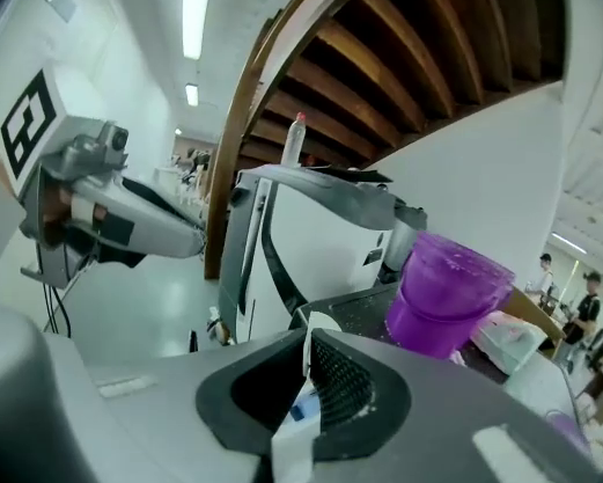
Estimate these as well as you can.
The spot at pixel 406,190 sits 136 cm from the camera.
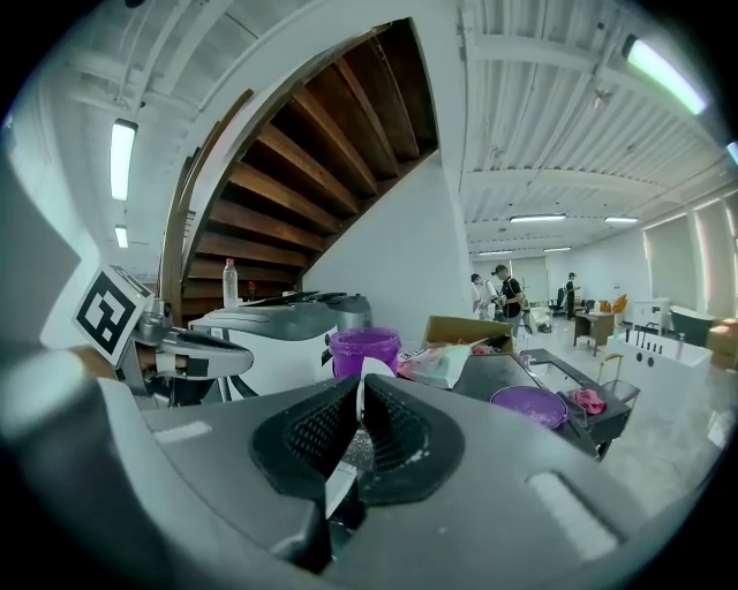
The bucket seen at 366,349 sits 32 cm from the camera.
